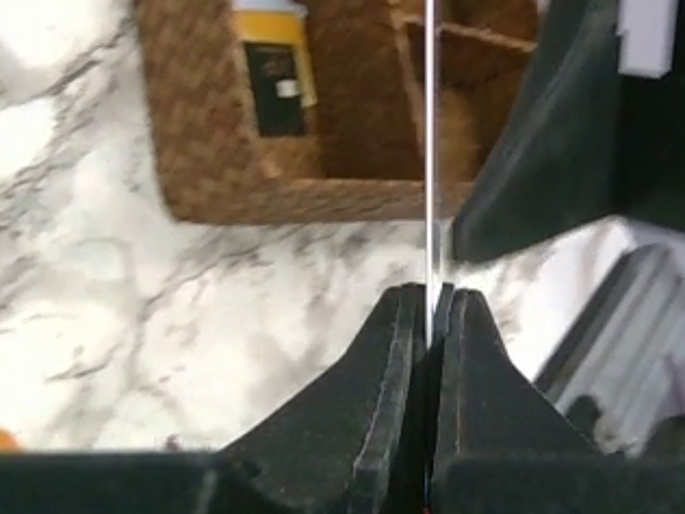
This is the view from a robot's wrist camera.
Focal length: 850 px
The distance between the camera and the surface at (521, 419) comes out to 85 millimetres.
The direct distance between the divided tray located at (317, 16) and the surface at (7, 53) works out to 175 millimetres.
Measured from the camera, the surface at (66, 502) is 35 millimetres away.
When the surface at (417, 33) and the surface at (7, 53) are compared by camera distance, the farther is the surface at (417, 33).
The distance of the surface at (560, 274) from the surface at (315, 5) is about 284 millimetres.
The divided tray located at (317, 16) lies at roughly 498 millimetres from the camera.
